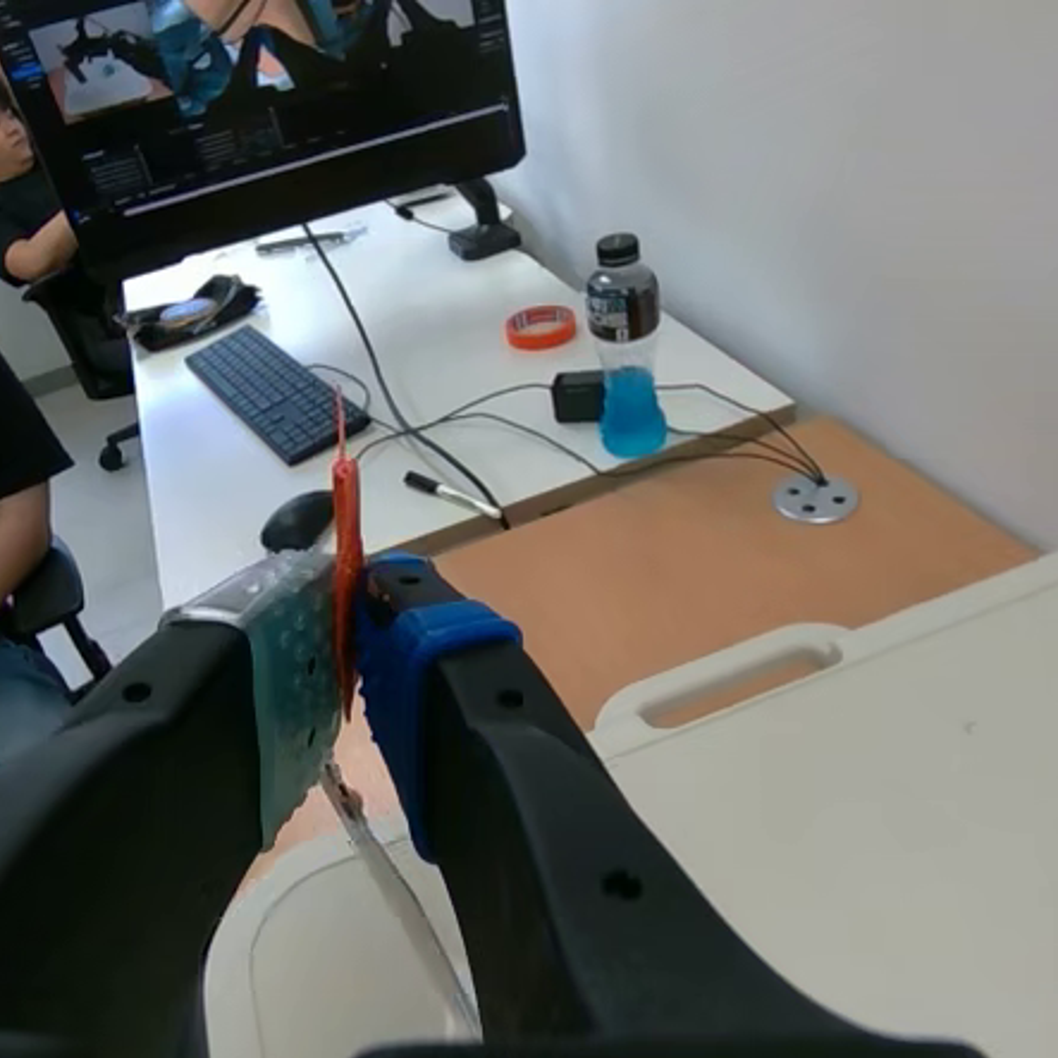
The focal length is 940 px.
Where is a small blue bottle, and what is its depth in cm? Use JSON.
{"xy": [622, 292], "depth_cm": 86.5}
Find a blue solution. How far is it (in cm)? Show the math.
Location: (631, 423)
Edges: (632, 366), (632, 457)
Size in the image = 457 - 366 = 91 px
Physical size: about 9.3 cm
Distance from the camera = focal length * physical size / size in the image = 940 * 9.3 / 91 = 96.1 cm
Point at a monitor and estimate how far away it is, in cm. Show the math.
Location: (197, 125)
Edges: (34, 139), (521, 139)
Size in the image = 521 - 34 = 487 px
Physical size: about 61.7 cm
Distance from the camera = focal length * physical size / size in the image = 940 * 61.7 / 487 = 119.1 cm
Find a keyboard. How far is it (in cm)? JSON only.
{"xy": [271, 392], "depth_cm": 123.1}
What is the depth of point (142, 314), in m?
1.507
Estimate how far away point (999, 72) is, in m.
0.649
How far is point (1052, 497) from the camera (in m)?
0.735
